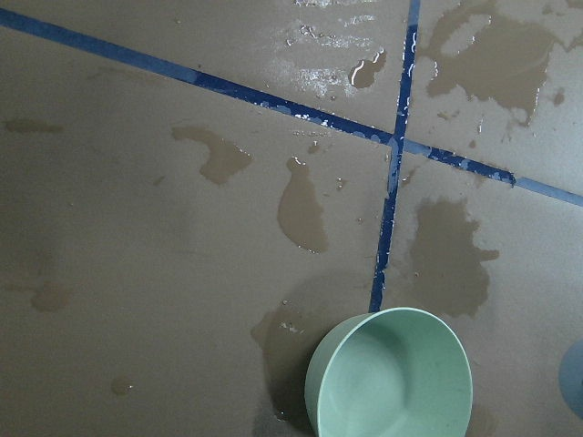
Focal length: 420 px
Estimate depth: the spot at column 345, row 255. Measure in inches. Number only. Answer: 12.2
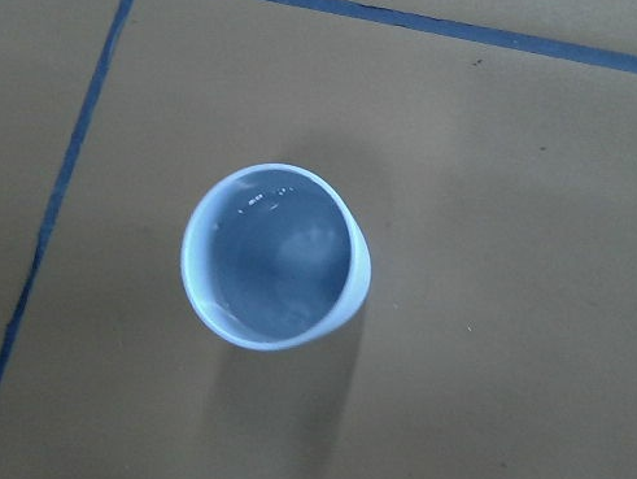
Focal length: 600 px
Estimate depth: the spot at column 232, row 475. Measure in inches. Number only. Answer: 13.9
